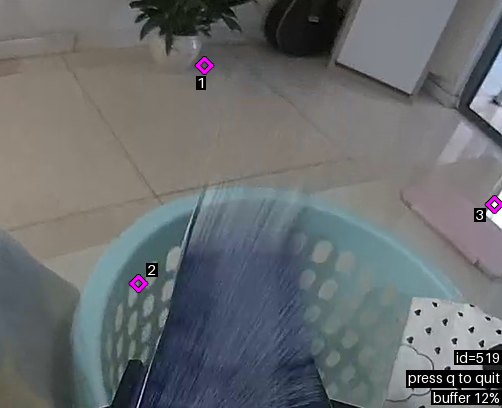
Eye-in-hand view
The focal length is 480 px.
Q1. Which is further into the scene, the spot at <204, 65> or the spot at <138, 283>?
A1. spot at <204, 65>

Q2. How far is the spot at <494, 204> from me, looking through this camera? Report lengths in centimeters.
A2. 102.7

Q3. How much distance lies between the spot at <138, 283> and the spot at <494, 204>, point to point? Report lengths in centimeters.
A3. 99.3

